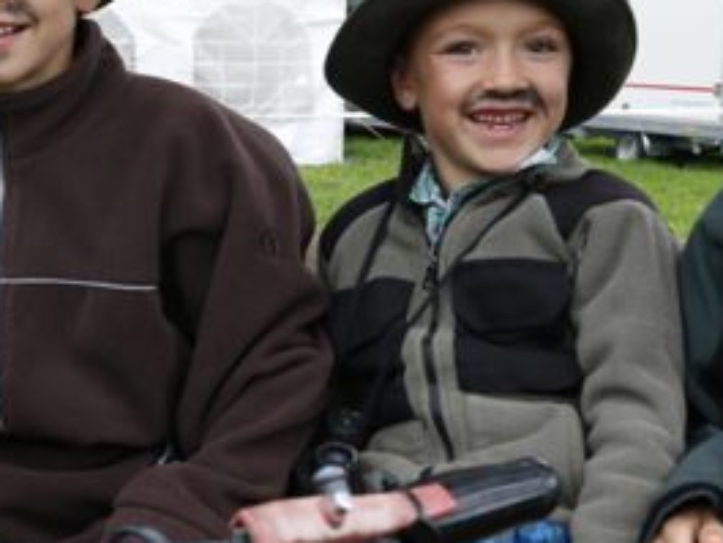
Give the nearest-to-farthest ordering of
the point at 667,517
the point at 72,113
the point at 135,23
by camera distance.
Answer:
1. the point at 667,517
2. the point at 72,113
3. the point at 135,23

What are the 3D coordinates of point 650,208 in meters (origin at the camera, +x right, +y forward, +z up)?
(0.45, 2.67, 0.09)

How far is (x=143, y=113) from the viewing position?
273 centimetres

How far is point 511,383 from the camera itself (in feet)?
8.43

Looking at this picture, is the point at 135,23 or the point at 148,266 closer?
the point at 148,266

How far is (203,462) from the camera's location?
8.01 feet

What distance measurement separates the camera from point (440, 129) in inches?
110

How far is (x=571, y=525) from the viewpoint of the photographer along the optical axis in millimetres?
2433

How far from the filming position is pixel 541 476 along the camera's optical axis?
1.54 metres

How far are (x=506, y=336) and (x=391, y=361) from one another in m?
0.19

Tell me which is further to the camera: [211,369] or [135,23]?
[135,23]

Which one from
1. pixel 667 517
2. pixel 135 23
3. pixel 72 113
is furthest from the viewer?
pixel 135 23

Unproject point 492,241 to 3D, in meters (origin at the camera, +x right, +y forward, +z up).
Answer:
(0.20, 2.65, 0.04)

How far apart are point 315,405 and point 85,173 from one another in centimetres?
54

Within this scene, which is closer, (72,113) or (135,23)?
(72,113)

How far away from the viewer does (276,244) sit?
267 centimetres

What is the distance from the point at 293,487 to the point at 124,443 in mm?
284

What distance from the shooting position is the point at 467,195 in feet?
8.95

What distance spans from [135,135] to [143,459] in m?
0.53

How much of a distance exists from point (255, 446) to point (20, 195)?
58 centimetres

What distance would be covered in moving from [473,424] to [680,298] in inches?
14.7

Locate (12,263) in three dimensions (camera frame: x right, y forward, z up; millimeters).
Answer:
(-565, 2636, 15)

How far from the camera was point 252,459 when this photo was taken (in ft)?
8.10
